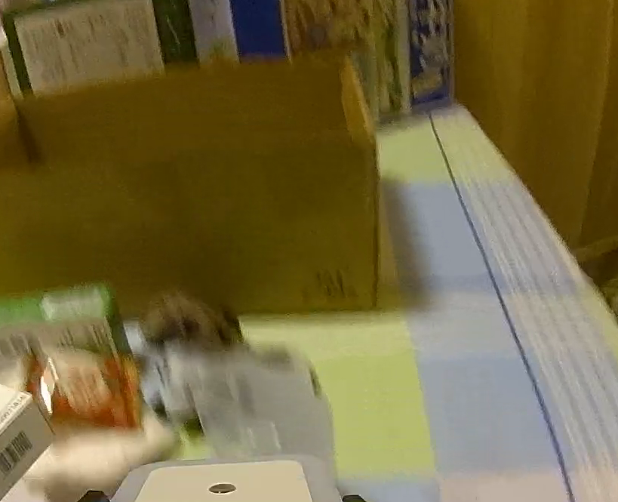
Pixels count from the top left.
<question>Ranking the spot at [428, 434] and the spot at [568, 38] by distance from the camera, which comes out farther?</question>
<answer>spot at [568, 38]</answer>
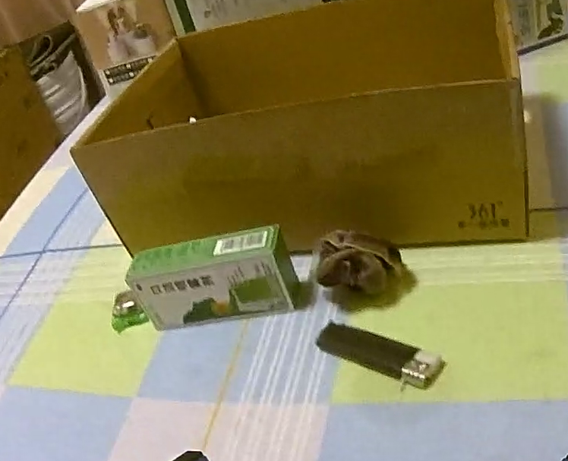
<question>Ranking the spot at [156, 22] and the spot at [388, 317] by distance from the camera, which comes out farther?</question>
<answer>spot at [156, 22]</answer>
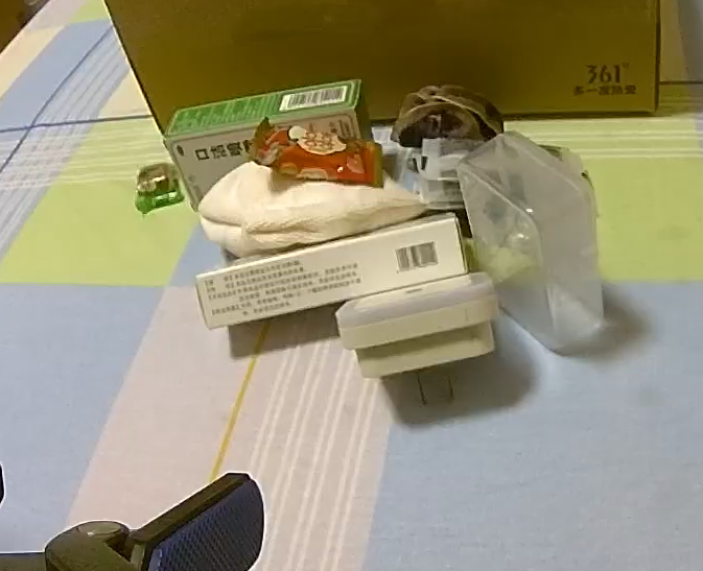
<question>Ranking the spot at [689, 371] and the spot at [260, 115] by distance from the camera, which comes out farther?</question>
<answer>spot at [260, 115]</answer>
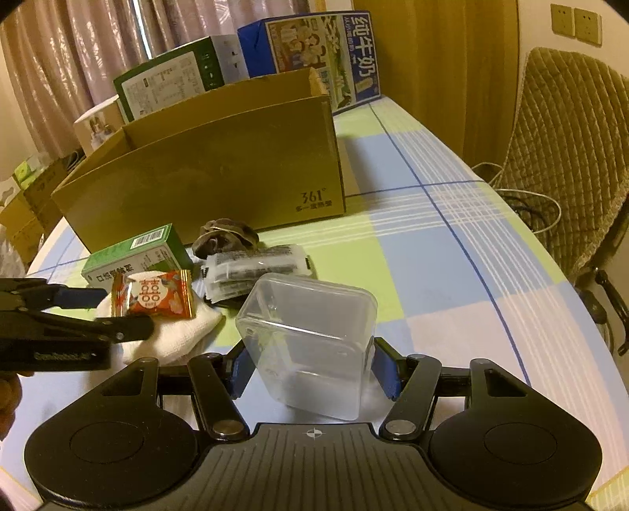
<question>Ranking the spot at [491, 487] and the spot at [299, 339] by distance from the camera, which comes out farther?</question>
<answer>spot at [299, 339]</answer>
